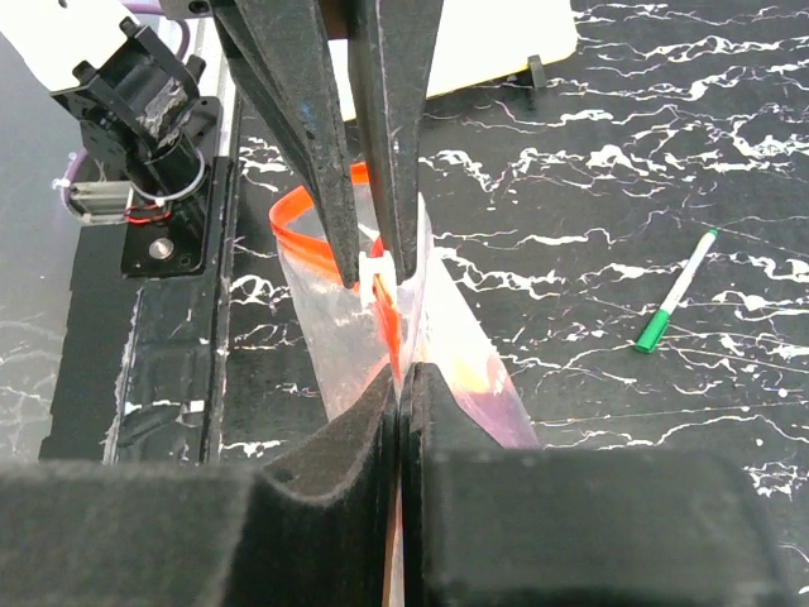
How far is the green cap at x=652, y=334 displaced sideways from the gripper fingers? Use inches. right 7.4 in
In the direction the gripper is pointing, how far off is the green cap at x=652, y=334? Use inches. 7.2 in
